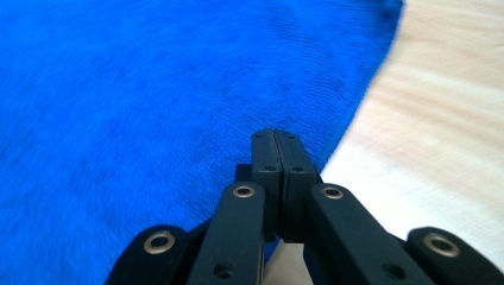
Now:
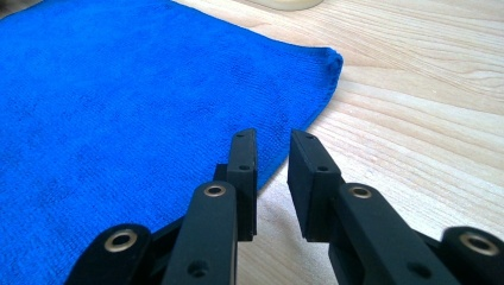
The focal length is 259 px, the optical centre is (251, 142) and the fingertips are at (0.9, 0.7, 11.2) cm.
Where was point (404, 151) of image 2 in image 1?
[431, 142]
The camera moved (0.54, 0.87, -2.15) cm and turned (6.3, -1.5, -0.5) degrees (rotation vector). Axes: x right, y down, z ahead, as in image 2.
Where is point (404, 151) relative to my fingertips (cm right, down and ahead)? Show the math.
Same point in image 1: (431, 142)
Lens distortion: small
With the camera's turn undone = (431, 142) rotated by (-6.3, 1.5, 0.5) degrees = (442, 173)
Shift in x = 442 − 404 = 38 px
Pixels from centre = 442 − 251 = 191 px
Depth = (focal length × move right − pixels from centre × move ahead) / shift = (259 × 0.54 − 191 × (-2.15)) / 38 = (139.86 − (-410.65)) / 38 = 550.51 / 38 = 14.5 cm
Right of the camera = (x − centre x) × depth / focal length = (404 − 251) × 14.5 / 259 = 8.6 cm
Down from the camera = (y − centre y) × depth / focal length = (151 − 142) × 14.5 / 259 = 0.5 cm
Offset = (right, down, depth) − fingertips = (8.6, 0.5, 14.5) − (0.9, 0.7, 11.2) = (7.7, -0.2, 3.3) cm
If I closed now, would that point be between the fingertips? no
